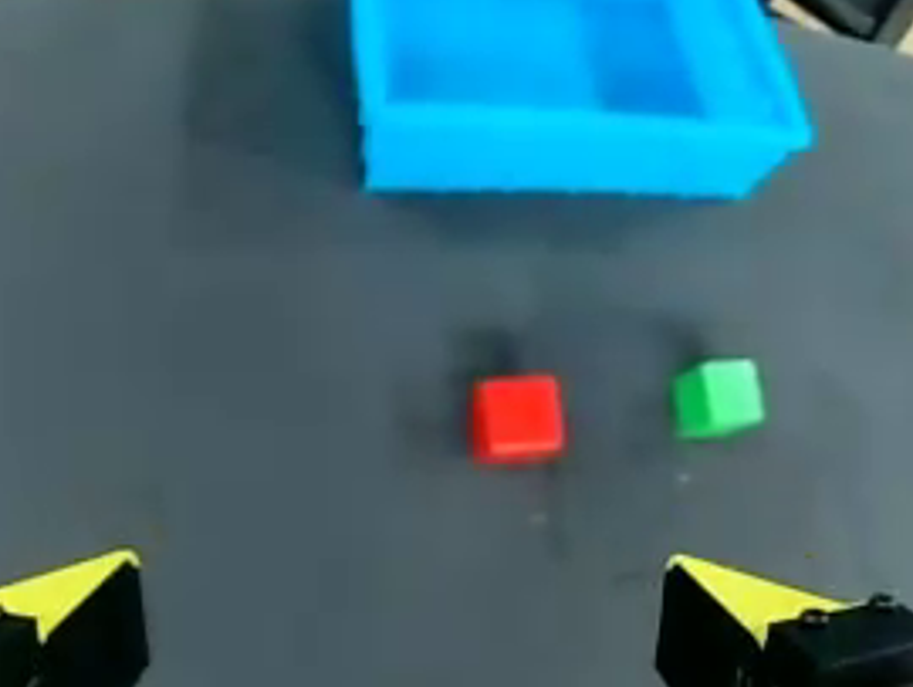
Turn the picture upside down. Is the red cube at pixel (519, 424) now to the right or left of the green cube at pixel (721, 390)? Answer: right
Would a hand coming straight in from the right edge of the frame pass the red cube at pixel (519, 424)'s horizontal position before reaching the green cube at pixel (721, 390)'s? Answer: no
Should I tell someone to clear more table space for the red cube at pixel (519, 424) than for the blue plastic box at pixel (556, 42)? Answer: no
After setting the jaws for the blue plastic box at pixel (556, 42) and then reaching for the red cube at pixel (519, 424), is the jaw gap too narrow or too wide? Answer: too wide
